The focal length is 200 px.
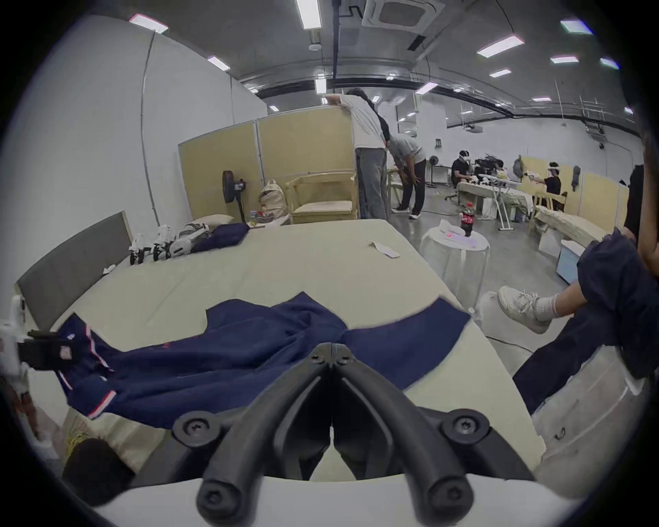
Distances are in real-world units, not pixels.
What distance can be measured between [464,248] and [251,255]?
88.3 centimetres

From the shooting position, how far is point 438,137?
5566 millimetres

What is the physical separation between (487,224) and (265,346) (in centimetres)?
335.5

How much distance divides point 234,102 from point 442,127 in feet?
22.725

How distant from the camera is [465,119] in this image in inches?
191.79

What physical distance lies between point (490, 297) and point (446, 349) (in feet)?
3.606

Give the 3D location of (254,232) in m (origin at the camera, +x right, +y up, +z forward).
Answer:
(-0.416, 0.172, 1.028)

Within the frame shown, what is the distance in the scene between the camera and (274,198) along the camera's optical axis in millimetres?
1819

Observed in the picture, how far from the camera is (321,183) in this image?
1853mm

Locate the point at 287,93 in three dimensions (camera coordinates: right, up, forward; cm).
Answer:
(-134.8, 549.3, 462.1)

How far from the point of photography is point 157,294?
0.527 metres

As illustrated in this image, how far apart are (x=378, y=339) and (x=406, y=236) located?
6.572 ft

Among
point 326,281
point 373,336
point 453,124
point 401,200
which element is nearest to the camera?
point 373,336

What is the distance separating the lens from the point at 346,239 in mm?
812

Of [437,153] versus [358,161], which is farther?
[437,153]

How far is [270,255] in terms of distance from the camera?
28.55 inches

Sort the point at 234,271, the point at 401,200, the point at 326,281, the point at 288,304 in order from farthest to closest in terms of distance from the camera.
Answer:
the point at 401,200
the point at 234,271
the point at 326,281
the point at 288,304

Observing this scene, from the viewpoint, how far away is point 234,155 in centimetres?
172.5

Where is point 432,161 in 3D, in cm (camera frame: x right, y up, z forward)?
(368.8, 364.3, 571.8)

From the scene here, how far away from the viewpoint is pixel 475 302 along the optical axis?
905 mm

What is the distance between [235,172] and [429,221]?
8.467 feet

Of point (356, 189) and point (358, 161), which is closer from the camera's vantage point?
point (356, 189)

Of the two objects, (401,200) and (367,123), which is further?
(401,200)
